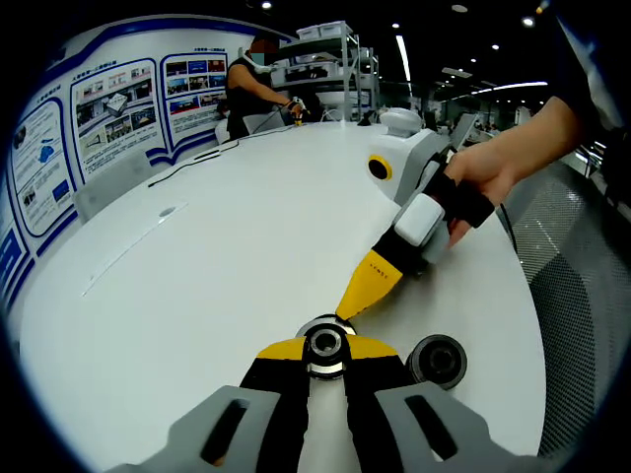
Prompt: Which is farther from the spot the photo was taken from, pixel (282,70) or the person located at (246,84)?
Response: pixel (282,70)

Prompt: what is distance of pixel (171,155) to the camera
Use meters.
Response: 1.620 meters

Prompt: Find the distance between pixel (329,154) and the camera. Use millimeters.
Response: 549 millimeters

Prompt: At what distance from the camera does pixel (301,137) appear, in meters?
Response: 0.861 meters

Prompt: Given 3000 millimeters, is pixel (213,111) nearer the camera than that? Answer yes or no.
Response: yes

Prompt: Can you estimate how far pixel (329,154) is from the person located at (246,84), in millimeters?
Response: 1105 millimeters

